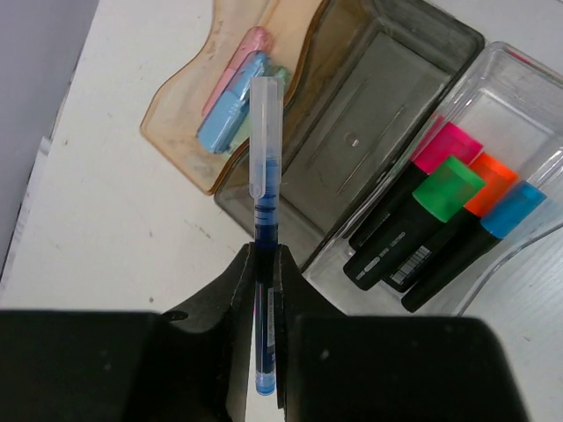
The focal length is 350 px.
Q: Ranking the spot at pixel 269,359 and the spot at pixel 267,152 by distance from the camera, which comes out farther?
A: the spot at pixel 269,359
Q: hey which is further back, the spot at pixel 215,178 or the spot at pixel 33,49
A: the spot at pixel 33,49
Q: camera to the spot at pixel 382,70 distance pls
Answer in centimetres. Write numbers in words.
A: twenty-four centimetres
